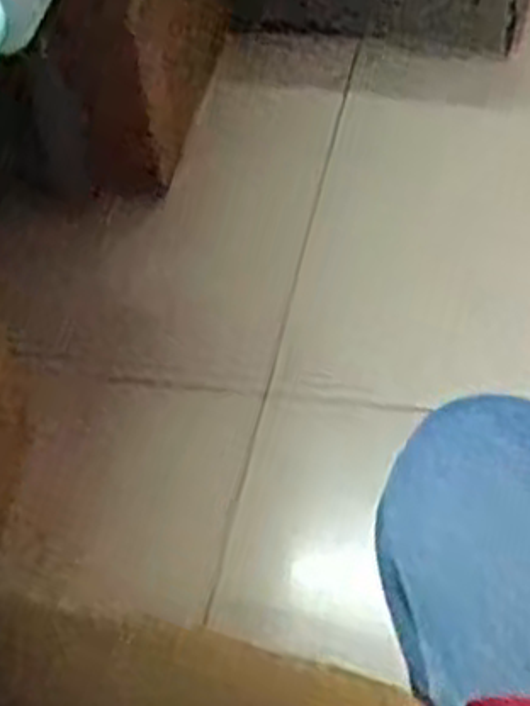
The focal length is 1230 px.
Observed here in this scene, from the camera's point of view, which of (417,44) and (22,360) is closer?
(22,360)

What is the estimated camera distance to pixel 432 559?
0.500 metres

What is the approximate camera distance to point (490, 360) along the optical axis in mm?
1943

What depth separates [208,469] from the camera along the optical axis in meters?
1.190

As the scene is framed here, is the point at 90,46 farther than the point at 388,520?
Yes

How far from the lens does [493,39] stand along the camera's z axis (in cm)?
149.7

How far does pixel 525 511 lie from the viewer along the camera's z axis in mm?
481

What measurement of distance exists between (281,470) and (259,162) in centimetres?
44.1

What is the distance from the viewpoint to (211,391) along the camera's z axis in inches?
46.04

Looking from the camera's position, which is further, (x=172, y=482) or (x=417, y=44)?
(x=417, y=44)

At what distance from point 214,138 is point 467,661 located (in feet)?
3.268

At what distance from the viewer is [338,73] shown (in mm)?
1579

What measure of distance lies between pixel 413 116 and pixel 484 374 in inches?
22.43

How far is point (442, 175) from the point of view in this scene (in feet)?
5.569

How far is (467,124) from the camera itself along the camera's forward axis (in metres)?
1.534

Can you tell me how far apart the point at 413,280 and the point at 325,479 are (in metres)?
0.785

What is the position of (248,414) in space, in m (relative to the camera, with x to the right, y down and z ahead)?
(-0.014, 0.058, 1.176)

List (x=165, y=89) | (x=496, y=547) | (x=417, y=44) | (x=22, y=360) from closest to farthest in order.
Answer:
(x=496, y=547) → (x=22, y=360) → (x=165, y=89) → (x=417, y=44)

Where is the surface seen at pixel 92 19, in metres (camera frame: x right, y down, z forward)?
(-0.169, -0.328, 1.215)

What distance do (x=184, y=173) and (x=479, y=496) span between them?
0.960 meters

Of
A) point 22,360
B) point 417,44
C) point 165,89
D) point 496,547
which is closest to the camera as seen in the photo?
point 496,547

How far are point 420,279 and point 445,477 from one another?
138.0 cm

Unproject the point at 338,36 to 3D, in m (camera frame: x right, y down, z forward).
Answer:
(0.093, -0.402, 1.544)
